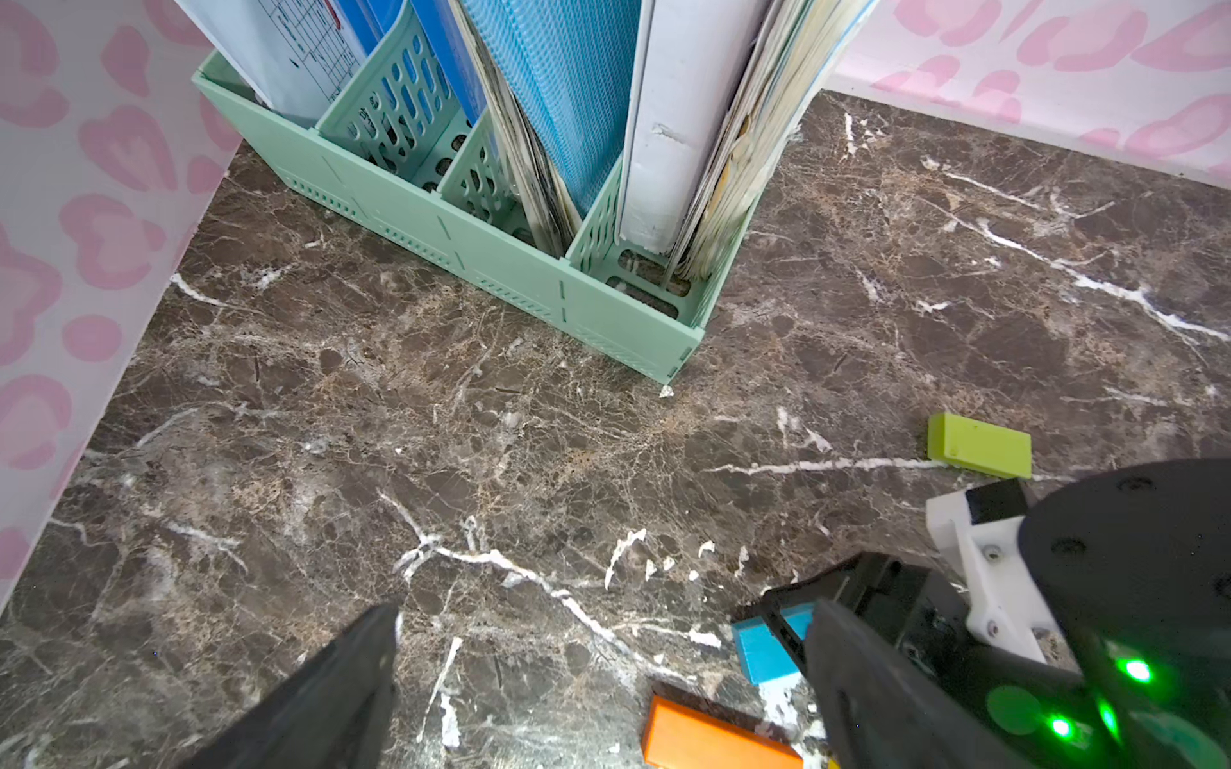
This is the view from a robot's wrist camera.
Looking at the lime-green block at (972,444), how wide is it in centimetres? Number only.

3.2

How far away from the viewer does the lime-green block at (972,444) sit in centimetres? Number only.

29.4

